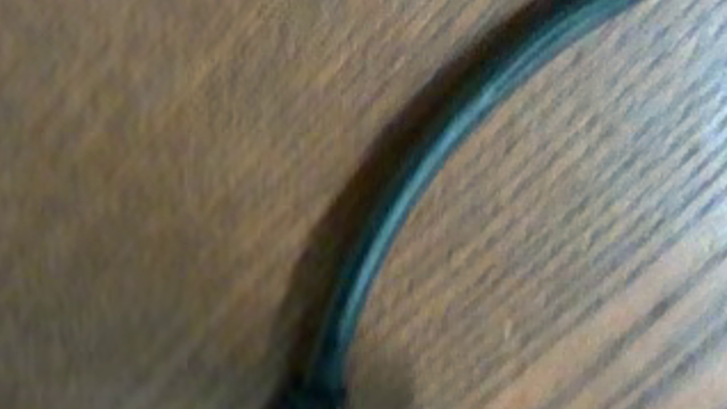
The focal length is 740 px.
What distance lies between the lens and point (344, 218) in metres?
0.110

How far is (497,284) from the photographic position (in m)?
0.112

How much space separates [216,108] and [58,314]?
0.041 meters

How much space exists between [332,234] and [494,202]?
2.4 cm

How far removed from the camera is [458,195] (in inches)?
4.30

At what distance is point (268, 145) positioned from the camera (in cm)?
10.8

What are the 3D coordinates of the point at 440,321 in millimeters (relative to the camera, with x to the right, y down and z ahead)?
(12, 18, 113)

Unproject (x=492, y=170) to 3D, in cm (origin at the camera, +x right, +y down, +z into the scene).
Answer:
(1.8, -0.5, 10.9)

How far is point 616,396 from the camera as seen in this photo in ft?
0.380

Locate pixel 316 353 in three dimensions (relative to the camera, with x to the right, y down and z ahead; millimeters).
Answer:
(-7, 23, 113)

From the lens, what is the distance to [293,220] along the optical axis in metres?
0.110

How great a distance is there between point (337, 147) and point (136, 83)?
0.099 feet

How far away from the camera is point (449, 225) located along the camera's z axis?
0.110 metres

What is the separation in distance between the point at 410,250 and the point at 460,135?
1.8 centimetres

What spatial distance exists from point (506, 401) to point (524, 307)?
16 mm

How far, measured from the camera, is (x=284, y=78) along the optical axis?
10.6cm

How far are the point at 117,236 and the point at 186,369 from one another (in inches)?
0.92

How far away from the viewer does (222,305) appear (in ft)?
0.370
